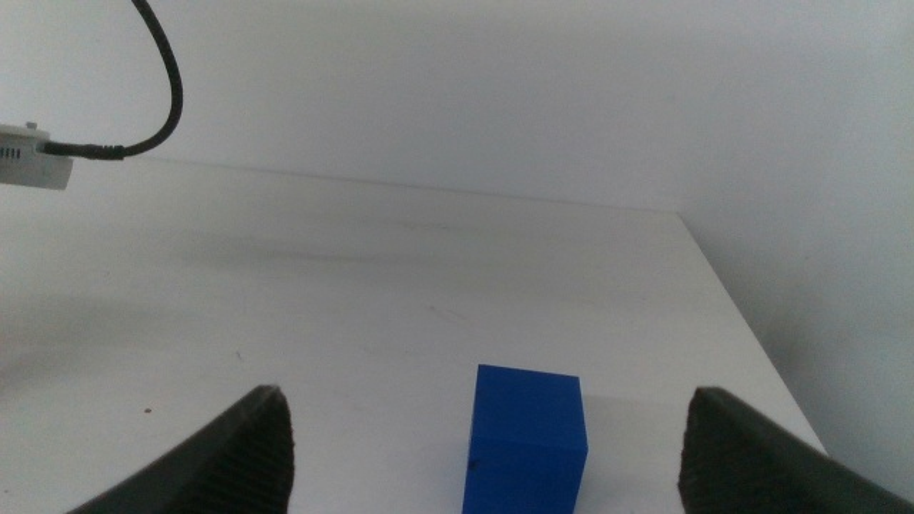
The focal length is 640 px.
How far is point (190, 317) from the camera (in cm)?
41.2
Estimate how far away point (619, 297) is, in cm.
48.2
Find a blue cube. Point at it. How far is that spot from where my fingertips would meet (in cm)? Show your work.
Where the fingertips would meet: at (487, 434), depth ≈ 11.9 cm
Blue cube: at (529, 437), depth ≈ 26.5 cm
Forward = object depth - fingertip depth = 26.5 - 11.9 = 14.6 cm
Right of the fingertips ≈ 2.6 cm
Down from the fingertips ≈ 4.1 cm
Straight-line distance = sqrt(forward^2 + right^2 + down^2) = sqrt(14.6^2 + 2.6^2 + 4.1^2) = 15.4 cm
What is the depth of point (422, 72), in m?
0.602
